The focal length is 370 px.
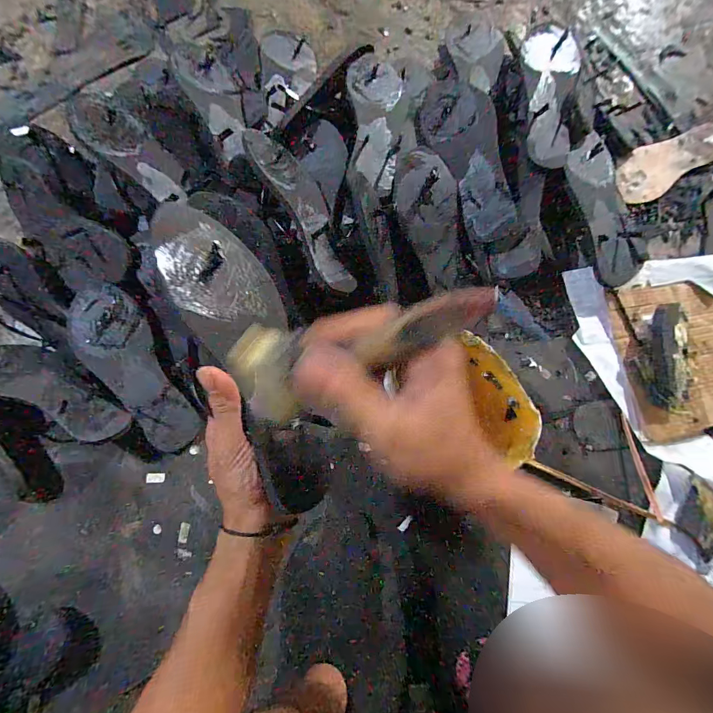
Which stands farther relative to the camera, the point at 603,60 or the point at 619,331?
the point at 603,60

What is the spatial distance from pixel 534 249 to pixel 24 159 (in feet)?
2.41

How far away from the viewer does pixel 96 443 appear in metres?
0.45

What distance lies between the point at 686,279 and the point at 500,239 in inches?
12.34

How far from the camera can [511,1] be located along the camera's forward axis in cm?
69.9

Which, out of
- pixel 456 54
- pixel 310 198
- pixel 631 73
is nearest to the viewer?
pixel 310 198

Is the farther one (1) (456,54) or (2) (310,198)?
(1) (456,54)

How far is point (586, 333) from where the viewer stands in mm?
549

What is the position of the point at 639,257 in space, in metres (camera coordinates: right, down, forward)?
(0.430, -0.150, 0.556)

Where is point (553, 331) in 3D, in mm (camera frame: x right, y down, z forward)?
(297, -37, 553)

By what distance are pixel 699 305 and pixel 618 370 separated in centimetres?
17.5

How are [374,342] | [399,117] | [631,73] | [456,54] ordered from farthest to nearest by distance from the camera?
[631,73], [456,54], [399,117], [374,342]

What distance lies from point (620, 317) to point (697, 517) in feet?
0.94

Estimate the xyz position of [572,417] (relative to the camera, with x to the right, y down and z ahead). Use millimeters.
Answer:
(314, 89, 531)

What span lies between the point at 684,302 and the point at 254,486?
2.175ft

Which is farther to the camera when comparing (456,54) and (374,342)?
(456,54)

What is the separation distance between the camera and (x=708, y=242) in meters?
0.59

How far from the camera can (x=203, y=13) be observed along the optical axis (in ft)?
2.17

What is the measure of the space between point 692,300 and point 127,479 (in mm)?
854

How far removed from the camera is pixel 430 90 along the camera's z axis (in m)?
0.55

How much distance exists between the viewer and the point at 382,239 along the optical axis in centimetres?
50.0

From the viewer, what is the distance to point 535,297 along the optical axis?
562 millimetres

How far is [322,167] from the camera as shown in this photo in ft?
1.61
